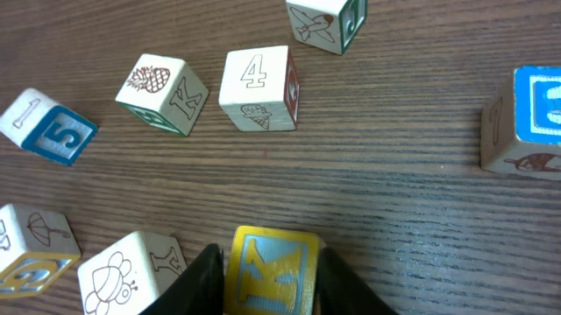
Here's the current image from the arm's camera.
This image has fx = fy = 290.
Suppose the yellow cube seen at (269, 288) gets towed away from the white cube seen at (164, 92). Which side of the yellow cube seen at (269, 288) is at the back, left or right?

Left

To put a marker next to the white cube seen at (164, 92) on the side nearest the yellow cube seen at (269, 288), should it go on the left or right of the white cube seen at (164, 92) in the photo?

Right

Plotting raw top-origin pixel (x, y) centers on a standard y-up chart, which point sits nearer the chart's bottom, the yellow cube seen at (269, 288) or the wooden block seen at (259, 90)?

The wooden block

